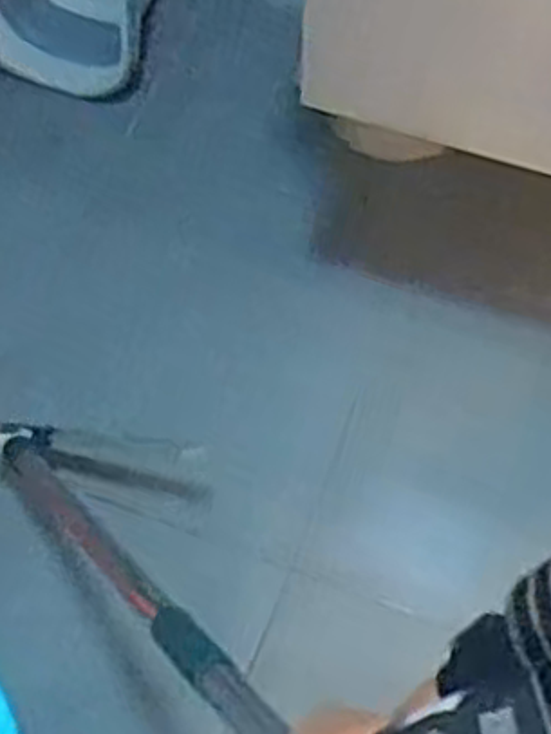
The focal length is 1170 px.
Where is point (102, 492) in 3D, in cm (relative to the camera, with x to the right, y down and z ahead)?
(-17.8, 12.9, 120.5)

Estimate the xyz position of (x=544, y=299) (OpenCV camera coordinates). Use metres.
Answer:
(0.324, -0.082, 1.412)

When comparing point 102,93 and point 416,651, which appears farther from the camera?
point 102,93

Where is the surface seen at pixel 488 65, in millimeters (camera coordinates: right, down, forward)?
(161, -227, 882)

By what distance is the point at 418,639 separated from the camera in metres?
1.136

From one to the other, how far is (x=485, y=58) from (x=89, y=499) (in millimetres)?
606

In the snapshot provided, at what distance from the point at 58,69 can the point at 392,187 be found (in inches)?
17.94

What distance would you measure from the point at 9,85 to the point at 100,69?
11.8 centimetres

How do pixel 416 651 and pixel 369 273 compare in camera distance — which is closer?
pixel 416 651

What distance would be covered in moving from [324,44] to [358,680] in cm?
59.2

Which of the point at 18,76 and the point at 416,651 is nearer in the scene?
the point at 416,651

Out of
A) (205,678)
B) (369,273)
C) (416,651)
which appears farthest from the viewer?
(369,273)

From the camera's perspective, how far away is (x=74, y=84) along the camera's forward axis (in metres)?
1.488

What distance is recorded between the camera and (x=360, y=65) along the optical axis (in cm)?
91.9

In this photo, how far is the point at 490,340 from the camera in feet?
4.494

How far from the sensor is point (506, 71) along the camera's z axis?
0.880 metres

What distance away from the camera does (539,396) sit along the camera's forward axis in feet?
4.505

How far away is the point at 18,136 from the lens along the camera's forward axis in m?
1.519

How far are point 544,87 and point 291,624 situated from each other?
55.3 centimetres

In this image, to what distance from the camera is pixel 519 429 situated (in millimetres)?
1394

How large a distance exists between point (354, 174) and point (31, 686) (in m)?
0.688

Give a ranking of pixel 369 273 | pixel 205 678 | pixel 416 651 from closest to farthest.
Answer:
pixel 205 678 → pixel 416 651 → pixel 369 273

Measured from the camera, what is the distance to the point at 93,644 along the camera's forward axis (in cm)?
116.7
